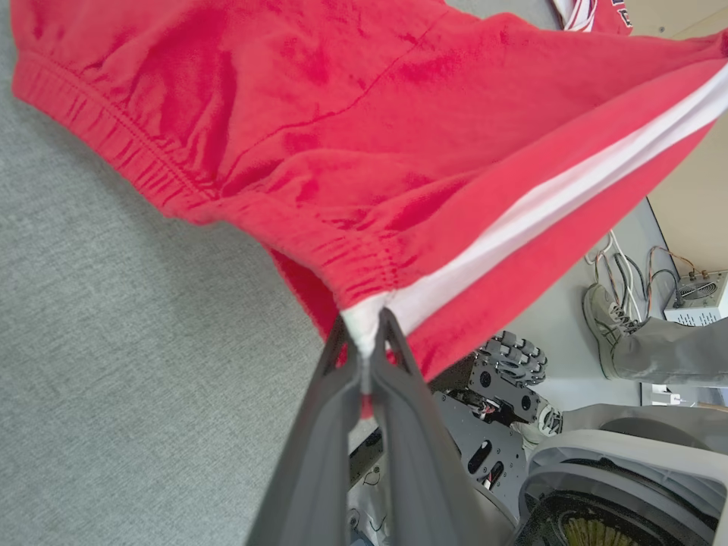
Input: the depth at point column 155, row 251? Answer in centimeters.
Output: Approximately 16.0 centimeters
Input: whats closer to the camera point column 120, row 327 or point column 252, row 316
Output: Point column 120, row 327
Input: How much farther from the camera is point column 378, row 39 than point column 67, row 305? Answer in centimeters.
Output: Approximately 6.3 centimeters
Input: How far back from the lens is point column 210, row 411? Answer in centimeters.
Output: Approximately 16.7 centimeters
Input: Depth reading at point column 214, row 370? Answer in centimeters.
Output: Approximately 16.9 centimeters
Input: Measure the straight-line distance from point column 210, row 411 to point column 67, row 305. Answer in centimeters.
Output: Approximately 7.4 centimeters
